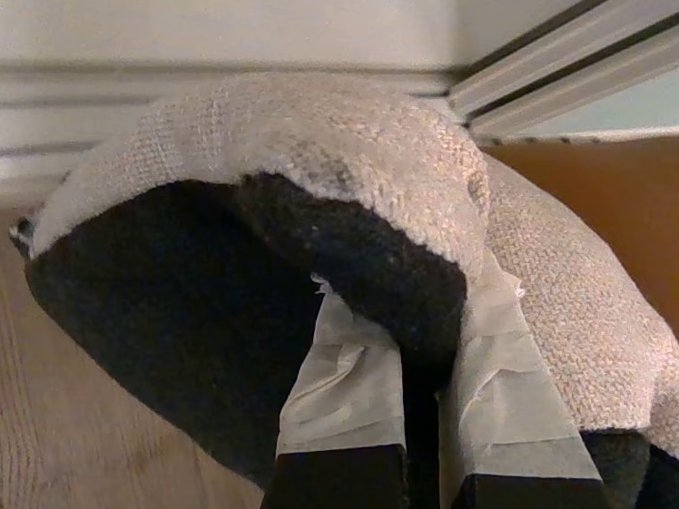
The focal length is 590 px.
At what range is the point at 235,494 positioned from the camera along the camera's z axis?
0.656 metres

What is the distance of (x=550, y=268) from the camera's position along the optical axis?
138 mm

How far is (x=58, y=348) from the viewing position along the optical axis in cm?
59.3

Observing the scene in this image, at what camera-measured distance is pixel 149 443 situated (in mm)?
620

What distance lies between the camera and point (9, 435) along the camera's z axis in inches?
21.87

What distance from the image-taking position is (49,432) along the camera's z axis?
22.60 inches

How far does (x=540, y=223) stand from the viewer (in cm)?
14.6
